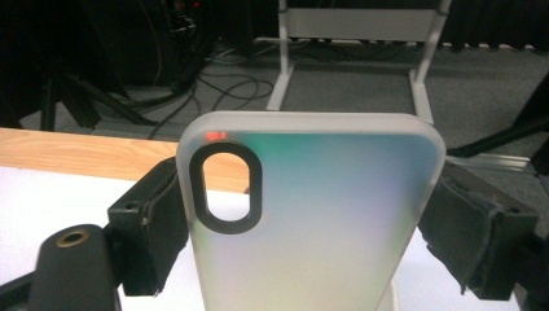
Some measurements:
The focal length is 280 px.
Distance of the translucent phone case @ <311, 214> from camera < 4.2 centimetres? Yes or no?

No.

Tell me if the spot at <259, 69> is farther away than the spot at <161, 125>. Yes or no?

Yes.

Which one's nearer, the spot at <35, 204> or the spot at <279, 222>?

The spot at <279, 222>.

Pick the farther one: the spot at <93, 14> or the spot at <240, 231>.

The spot at <93, 14>.

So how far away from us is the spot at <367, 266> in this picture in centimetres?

8.9 centimetres.

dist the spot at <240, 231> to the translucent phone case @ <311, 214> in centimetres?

2.1 centimetres.

